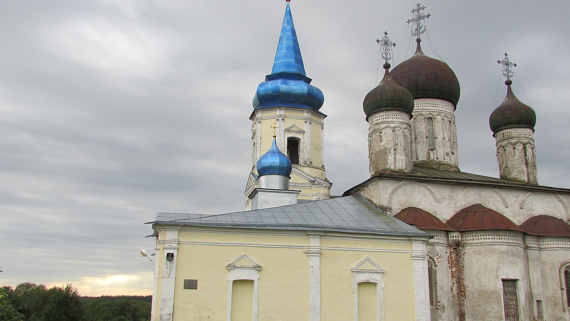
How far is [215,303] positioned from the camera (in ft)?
42.8

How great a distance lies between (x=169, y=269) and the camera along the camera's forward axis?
1298 centimetres

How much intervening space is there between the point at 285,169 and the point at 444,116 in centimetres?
811

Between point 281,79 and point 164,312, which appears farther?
point 281,79

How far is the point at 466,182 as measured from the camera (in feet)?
61.2

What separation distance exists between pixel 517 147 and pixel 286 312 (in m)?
14.7

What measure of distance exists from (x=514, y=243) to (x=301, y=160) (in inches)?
364

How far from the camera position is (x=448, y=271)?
55.7 ft

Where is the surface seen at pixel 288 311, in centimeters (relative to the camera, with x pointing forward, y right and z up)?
(1332, 9, -389)

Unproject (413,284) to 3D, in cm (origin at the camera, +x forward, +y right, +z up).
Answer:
(1418, 355, -341)

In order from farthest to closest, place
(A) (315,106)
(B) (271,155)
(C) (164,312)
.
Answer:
(A) (315,106) → (B) (271,155) → (C) (164,312)

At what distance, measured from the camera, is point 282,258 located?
45.0 ft

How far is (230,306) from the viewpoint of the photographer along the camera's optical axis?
13.1 meters

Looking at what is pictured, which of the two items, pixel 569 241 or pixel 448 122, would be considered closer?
pixel 569 241

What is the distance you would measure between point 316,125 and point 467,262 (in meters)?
9.23

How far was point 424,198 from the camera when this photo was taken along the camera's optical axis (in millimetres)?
18339

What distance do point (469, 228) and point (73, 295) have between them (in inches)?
1183

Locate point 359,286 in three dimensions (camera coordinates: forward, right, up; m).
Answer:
(14.00, 2.02, -3.42)

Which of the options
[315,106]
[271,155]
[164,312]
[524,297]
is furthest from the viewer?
[315,106]

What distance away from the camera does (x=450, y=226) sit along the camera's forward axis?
690 inches

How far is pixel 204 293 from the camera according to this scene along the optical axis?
42.8 ft

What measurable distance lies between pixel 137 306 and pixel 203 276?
167ft
